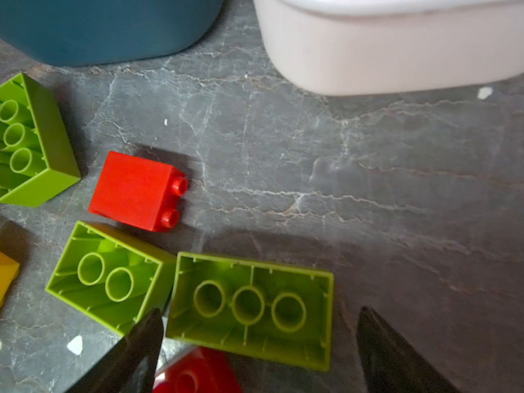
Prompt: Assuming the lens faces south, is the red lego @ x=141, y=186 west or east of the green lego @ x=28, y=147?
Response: west

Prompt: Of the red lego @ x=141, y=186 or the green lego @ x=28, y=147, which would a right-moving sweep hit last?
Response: the red lego

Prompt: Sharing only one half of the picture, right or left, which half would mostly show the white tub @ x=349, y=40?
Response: right

